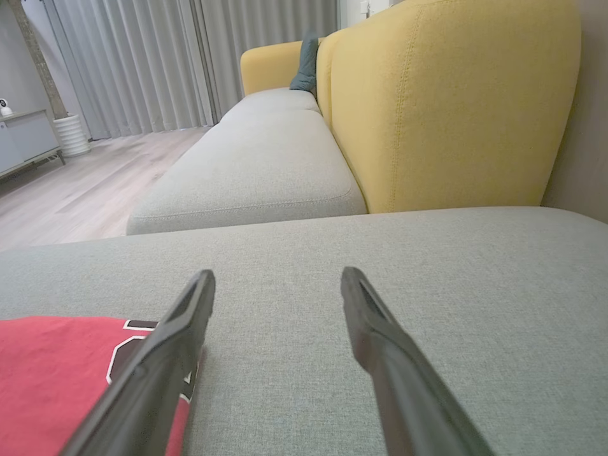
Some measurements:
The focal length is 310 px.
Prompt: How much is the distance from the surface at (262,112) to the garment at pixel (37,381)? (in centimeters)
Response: Approximately 162.6 cm.

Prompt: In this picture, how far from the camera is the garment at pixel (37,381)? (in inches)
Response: Approximately 8.3 in.

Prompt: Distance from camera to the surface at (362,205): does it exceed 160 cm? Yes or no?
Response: No.

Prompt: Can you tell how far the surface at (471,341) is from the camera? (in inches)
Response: Approximately 10.6 in.

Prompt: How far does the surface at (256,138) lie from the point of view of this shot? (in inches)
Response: Approximately 42.7 in.

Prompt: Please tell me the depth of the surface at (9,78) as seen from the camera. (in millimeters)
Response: Approximately 2543 mm.

